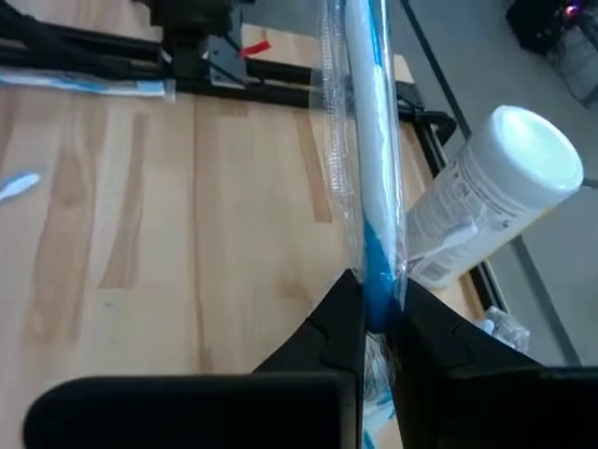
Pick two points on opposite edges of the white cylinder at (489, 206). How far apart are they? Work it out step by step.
Physical size: about 9.9 cm
Edge pixels: (453, 158), (512, 237)
Size in pixels = sqrt((512 - 453)^2 + (237 - 158)^2) = 99 px
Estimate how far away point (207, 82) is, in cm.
54.2
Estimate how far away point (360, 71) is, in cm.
9.1
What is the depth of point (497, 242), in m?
0.419
